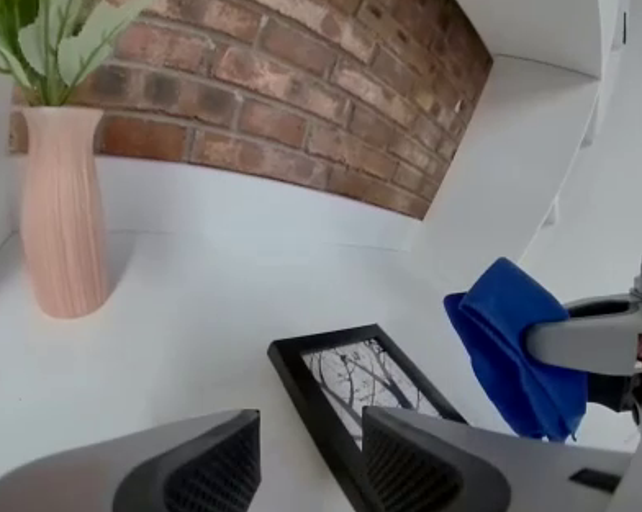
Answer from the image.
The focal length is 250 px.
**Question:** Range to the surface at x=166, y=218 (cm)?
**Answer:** 26.1 centimeters

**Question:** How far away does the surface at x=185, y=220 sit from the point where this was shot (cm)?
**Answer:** 27.6 centimeters

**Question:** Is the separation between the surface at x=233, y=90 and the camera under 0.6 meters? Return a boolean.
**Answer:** true

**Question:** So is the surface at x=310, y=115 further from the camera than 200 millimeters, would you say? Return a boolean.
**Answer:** true

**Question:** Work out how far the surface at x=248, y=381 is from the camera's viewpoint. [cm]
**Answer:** 13.9 centimeters

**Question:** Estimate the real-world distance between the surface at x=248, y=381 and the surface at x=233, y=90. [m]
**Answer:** 0.354 meters

